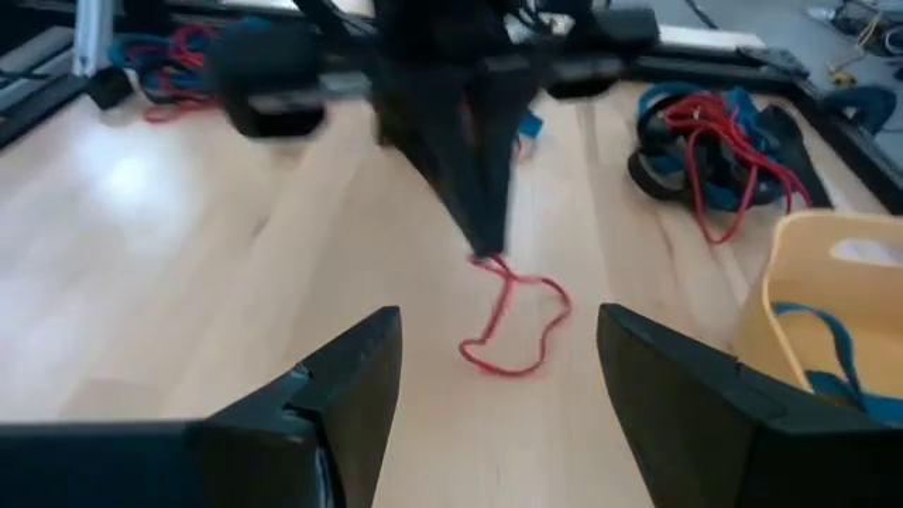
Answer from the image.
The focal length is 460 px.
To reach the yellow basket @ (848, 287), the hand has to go right.
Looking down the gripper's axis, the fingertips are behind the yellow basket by 136 millimetres.
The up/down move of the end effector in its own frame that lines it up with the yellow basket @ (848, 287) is 52 millimetres down.
